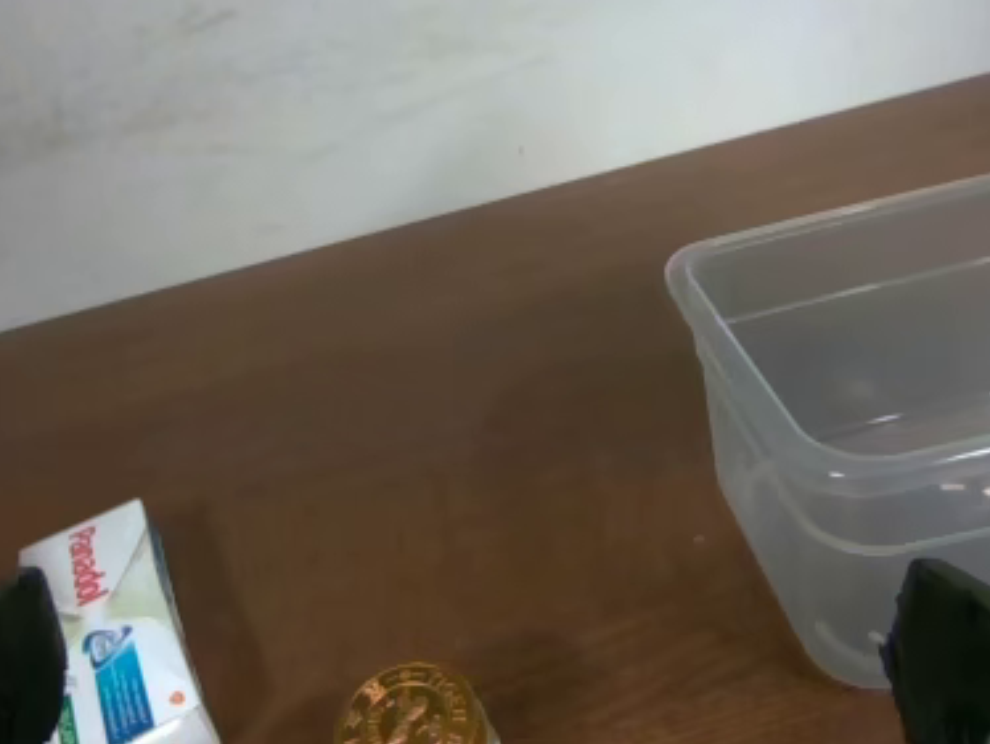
The sideways and vertical offset from the gripper's axis to the white Panadol box at [138, 732] is 4 inches to the left and 6 inches down.
Measured left/right from the fingertips, the light-blue label at [107, 647] sits 5 inches to the left.
Looking through the camera, the light-blue label at [107, 647] is about 12 inches away.
